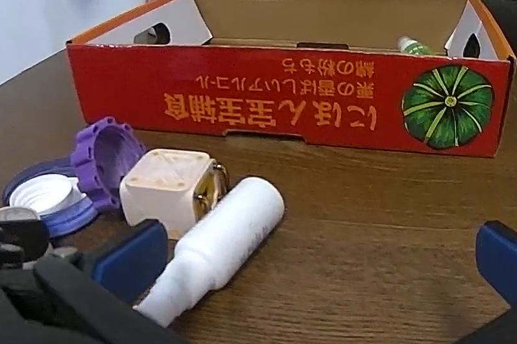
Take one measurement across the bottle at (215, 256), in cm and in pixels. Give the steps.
True size ≈ 2.9 cm
Edge pixels: (187, 231), (235, 274)
Size in pixels = √((235 - 187)² + (274 - 231)²) = 64 px
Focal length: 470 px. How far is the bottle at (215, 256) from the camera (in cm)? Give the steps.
Depth = focal length × true size / size in pixels = 470 × 2.9 / 64 = 21.3 cm
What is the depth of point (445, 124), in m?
0.30
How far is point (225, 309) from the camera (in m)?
0.19
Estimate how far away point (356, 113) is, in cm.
31.3
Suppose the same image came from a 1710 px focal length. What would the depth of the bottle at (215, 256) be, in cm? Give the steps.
Depth = focal length × true size / size in pixels = 1710 × 2.9 / 64 = 77.5 cm
